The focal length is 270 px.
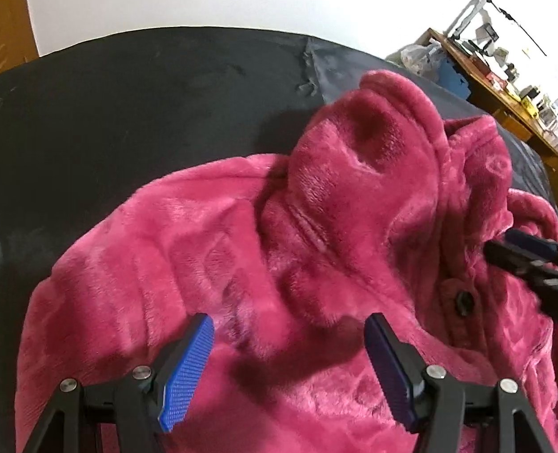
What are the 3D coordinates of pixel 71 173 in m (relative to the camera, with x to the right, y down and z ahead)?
(-0.153, -0.041, 0.158)

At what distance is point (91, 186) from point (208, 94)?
0.402 feet

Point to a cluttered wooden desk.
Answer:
(507, 89)

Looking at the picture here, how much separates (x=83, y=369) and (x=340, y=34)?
147.5cm

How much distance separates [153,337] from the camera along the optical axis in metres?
0.093

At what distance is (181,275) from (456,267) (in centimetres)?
15.4

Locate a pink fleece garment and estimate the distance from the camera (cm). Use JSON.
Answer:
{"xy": [214, 254], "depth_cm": 11.6}

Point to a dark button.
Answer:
[463, 301]

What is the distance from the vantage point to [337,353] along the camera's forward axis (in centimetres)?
10.4

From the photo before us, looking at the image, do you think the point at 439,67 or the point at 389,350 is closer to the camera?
the point at 389,350

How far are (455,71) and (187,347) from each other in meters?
1.530

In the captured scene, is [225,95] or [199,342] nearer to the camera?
[199,342]

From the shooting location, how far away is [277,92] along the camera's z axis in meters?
0.231

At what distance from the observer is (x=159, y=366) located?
2.82 inches

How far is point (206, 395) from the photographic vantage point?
9.3 cm

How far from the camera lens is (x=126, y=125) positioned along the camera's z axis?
0.605 ft

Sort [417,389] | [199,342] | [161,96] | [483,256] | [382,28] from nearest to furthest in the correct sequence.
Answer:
[417,389] < [199,342] < [483,256] < [161,96] < [382,28]

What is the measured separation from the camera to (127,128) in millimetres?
183

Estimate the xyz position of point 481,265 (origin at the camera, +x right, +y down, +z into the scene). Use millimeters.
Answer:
(126, 22, 136)

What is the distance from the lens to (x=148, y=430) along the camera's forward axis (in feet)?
0.152
